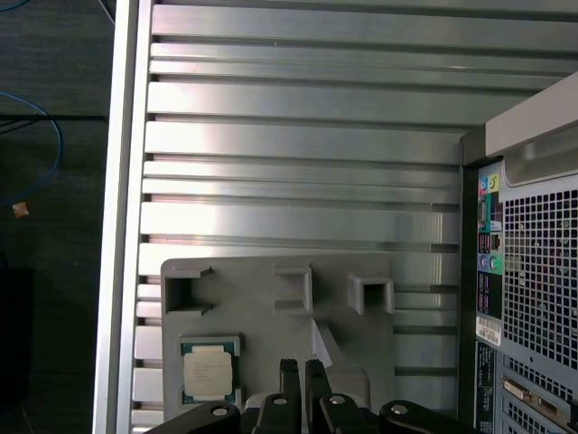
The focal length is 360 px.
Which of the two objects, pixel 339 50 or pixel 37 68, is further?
pixel 37 68

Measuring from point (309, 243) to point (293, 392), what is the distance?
9.29 inches

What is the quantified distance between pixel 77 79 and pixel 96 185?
37.6 cm

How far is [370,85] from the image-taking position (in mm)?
352

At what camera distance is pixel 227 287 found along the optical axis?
33.7cm

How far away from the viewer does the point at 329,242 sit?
13.65 inches

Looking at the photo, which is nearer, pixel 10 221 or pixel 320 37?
pixel 320 37

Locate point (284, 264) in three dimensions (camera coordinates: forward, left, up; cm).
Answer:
(33.8, 0.4, -4.1)

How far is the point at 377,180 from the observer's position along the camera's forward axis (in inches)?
13.73

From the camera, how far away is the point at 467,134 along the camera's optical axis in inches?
12.86

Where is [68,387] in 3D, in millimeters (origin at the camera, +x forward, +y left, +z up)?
(1159, 727, -545)

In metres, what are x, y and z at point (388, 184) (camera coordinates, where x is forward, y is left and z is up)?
(0.349, -0.097, 0.036)

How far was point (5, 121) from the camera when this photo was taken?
1.142 meters

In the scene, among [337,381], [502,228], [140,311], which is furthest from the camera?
[140,311]

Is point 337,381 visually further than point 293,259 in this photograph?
No

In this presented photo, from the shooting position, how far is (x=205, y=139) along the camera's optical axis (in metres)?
0.349

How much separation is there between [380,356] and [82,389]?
119.9 centimetres

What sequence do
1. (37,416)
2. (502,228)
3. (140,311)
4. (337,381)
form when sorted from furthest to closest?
(37,416), (140,311), (502,228), (337,381)

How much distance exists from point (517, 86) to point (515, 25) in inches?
2.40

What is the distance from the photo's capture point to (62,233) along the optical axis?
1.185 m

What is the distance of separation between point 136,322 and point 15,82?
4.287 ft

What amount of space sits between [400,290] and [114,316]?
0.914 feet

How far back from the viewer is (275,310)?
0.978 feet
